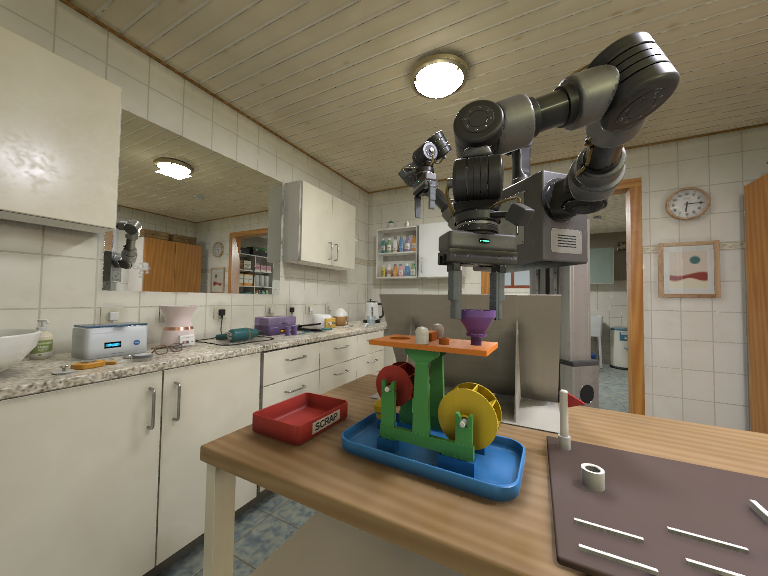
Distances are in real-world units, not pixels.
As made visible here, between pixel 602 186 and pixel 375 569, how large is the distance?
93.9 centimetres

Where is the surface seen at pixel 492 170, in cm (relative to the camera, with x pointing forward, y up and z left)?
(43.6, 17.1, -15.8)

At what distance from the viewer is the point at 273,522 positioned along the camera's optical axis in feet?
4.801

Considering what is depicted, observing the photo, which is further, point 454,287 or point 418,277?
point 418,277

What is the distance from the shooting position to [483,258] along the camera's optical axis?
0.447m

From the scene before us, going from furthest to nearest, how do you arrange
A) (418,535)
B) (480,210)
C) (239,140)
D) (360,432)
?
(239,140) → (360,432) → (480,210) → (418,535)

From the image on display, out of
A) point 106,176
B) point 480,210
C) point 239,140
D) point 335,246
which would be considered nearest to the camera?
point 480,210

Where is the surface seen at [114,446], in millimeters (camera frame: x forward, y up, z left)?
(1007, -533, 907)

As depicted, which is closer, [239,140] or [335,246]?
[239,140]

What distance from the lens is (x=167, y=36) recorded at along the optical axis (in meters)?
1.444

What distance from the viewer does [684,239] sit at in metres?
2.245

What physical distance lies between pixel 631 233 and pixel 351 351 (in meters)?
2.400

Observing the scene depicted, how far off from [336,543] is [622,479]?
55.3cm

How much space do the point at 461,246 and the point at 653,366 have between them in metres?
2.779

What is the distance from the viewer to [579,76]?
17.41 inches

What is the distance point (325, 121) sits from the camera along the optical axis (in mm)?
2123

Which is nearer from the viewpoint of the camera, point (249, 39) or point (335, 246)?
point (249, 39)

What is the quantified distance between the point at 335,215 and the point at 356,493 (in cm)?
247.1

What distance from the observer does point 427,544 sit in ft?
1.047

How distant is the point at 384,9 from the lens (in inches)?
50.92

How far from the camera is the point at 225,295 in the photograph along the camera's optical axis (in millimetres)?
1924

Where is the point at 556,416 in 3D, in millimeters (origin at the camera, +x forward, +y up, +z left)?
(647, -278, -373)

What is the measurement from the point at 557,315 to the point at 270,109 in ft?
7.098
